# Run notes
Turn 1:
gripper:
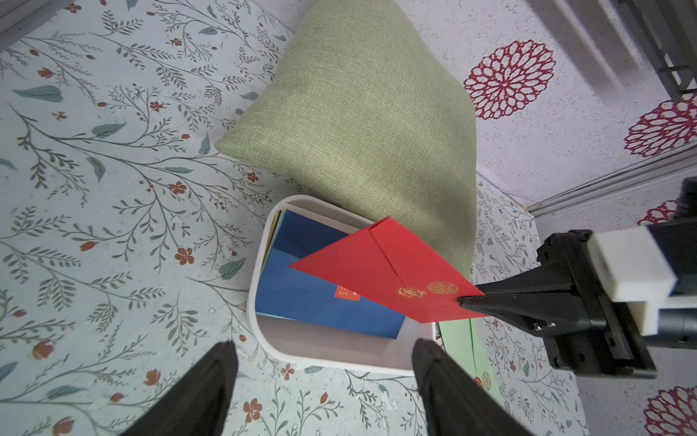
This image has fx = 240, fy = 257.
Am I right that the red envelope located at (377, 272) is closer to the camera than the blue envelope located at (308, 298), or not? Yes
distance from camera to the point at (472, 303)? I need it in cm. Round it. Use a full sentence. Measured from the camera, the point at (472, 303) is 19 cm away.
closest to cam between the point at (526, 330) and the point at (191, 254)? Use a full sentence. In this photo, of the point at (526, 330) and the point at (191, 254), the one closer to the camera is the point at (526, 330).
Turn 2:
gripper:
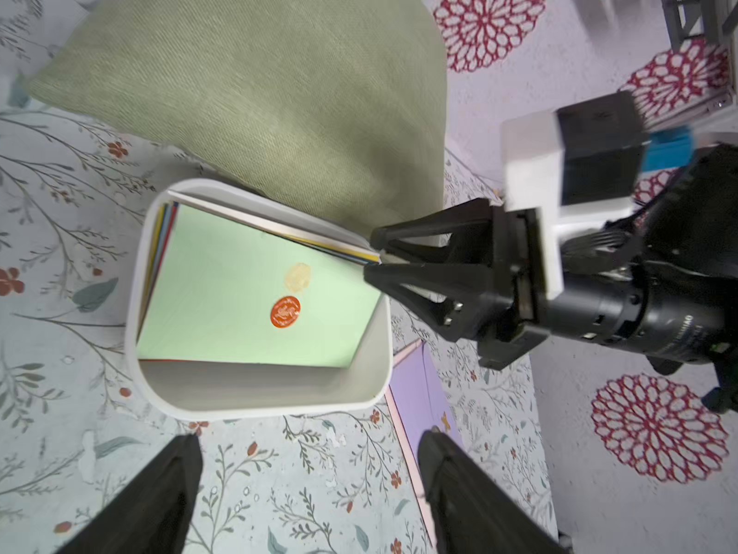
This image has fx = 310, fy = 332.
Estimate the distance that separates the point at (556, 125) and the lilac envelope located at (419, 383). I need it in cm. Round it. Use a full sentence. The segment joining the point at (556, 125) and the lilac envelope located at (419, 383) has a length of 36 cm.
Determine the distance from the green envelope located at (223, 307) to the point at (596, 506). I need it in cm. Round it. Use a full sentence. The distance from the green envelope located at (223, 307) to the point at (596, 506) is 87 cm.
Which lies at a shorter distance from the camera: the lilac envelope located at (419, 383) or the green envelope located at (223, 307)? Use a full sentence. In the comparison between the lilac envelope located at (419, 383) and the green envelope located at (223, 307), the closer to the camera is the green envelope.
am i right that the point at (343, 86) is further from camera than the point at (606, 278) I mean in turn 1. Yes
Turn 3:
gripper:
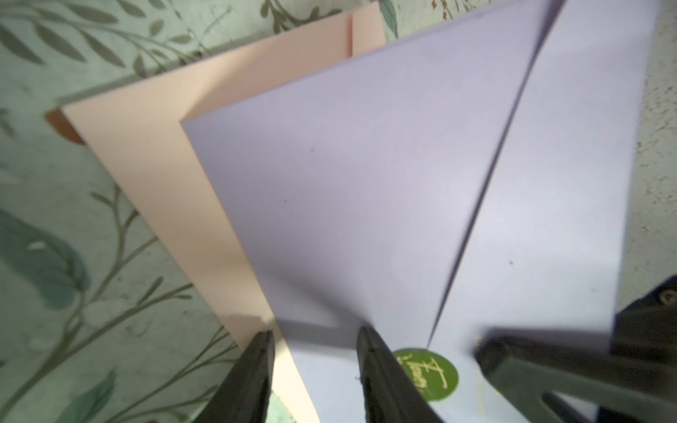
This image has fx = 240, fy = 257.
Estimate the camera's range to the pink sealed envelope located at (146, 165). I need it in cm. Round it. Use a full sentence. The camera is separated from the pink sealed envelope located at (146, 165) by 7 cm.
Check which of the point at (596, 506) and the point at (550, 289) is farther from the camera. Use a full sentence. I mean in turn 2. Depth comparison of the point at (596, 506) and the point at (550, 289): the farther is the point at (596, 506).
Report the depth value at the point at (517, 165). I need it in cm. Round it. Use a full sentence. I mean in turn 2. The camera is separated from the point at (517, 165) by 16 cm.
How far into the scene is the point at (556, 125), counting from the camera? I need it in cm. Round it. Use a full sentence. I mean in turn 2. Relative to the camera, the point at (556, 125) sits at a depth of 15 cm.
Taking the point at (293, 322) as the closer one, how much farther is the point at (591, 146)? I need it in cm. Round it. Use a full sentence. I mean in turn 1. How much farther the point at (591, 146) is than the point at (293, 322) from the camera: 33 cm.
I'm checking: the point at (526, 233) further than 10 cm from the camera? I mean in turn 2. Yes
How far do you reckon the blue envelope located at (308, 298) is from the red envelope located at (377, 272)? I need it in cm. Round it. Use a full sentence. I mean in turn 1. The real-world distance between the blue envelope located at (308, 298) and the red envelope located at (377, 272) is approximately 11 cm.
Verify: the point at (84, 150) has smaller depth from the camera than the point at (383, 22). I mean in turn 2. Yes
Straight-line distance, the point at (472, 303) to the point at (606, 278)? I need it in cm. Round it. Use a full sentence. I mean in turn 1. The distance separating the point at (472, 303) and the point at (606, 278) is roughly 8 cm.
